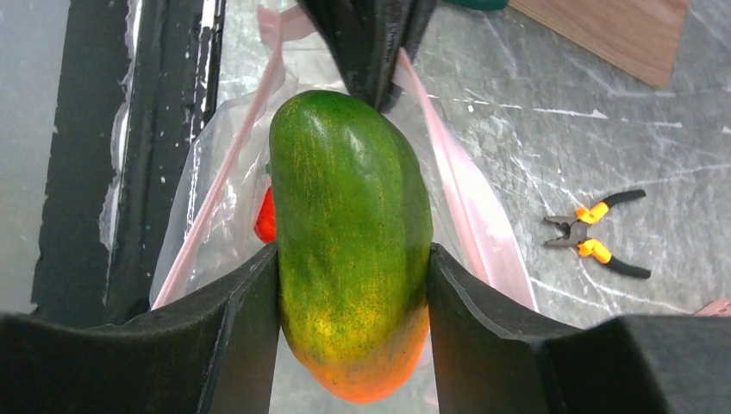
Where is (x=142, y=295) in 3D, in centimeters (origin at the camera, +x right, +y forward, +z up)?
(-19.0, 30.7, -7.5)

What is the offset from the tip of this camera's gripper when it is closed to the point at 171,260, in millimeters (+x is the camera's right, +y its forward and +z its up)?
(-165, 167, -29)

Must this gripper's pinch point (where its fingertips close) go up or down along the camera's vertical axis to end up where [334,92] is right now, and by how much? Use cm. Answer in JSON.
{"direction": "up", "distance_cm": 5.5}

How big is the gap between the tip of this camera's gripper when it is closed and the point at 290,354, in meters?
0.221

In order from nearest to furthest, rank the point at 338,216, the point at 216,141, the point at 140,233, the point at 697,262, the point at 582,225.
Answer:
the point at 338,216 → the point at 140,233 → the point at 216,141 → the point at 582,225 → the point at 697,262

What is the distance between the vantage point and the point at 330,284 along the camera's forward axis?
4.58 inches

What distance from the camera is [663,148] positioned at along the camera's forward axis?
0.450 meters

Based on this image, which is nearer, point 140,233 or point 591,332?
point 591,332

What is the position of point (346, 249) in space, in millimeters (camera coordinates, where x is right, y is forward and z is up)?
(-8, 115, -14)

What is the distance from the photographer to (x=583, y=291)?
1.310 feet

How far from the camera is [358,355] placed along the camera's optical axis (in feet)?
0.398

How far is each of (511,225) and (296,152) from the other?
0.326m

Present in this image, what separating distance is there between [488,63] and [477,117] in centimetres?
6.6

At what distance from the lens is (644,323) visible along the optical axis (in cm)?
3.4

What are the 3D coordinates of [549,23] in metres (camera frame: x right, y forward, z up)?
(0.206, 0.431, 0.211)

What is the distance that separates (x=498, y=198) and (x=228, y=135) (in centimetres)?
27.4

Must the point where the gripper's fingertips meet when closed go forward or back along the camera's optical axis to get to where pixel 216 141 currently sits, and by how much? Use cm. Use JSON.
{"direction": "forward", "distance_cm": 18.9}

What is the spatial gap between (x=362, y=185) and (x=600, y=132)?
0.426 metres

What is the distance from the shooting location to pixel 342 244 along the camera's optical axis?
11.4cm

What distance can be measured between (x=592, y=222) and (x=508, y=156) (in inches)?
4.46

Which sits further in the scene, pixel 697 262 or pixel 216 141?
pixel 697 262

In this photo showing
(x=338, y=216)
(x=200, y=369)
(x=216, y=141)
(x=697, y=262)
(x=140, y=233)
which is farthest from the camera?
(x=697, y=262)

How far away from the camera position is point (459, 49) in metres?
0.407

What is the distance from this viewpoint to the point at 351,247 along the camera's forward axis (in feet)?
0.376

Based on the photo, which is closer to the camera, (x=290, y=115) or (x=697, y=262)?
(x=290, y=115)

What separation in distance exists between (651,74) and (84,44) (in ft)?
1.968

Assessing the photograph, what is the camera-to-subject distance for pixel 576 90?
43.3cm
